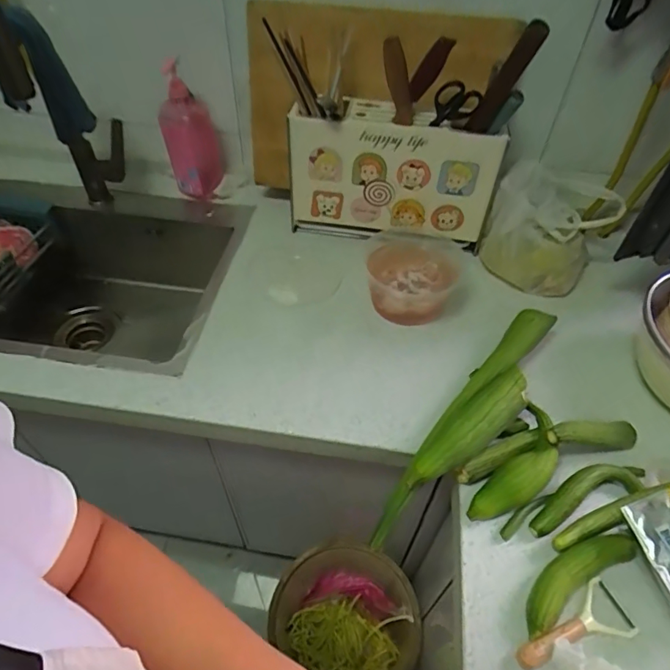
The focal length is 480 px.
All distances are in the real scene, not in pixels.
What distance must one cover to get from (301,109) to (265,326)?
363 mm

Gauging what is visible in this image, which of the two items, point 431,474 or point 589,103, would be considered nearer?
point 431,474

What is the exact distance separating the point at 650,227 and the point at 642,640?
1.758ft

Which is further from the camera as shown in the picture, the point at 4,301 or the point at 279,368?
the point at 4,301

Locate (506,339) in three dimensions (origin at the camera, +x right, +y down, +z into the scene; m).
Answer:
(0.255, 0.007, 0.721)

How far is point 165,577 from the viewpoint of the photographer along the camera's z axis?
1.050 ft

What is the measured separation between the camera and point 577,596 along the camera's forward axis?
21.08 inches

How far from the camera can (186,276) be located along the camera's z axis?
3.603ft

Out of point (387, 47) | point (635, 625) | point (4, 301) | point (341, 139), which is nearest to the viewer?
point (635, 625)

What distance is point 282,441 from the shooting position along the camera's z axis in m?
0.679

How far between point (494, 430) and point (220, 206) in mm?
693

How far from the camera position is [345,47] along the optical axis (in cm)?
78.3

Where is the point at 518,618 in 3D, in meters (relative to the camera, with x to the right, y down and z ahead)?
(0.200, 0.309, 0.527)

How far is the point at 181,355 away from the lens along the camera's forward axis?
750mm

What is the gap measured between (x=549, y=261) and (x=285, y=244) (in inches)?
18.64

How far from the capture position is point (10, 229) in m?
0.965

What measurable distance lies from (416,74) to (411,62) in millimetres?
19

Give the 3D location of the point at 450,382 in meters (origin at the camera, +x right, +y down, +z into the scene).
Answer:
(0.171, 0.070, 0.719)

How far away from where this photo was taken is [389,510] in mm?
596

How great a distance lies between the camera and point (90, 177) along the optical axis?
913 millimetres

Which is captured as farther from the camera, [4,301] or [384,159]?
[4,301]

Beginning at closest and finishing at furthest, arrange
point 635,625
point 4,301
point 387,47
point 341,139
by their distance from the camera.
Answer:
point 635,625 < point 387,47 < point 341,139 < point 4,301

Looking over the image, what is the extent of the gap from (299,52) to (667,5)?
1.764 ft
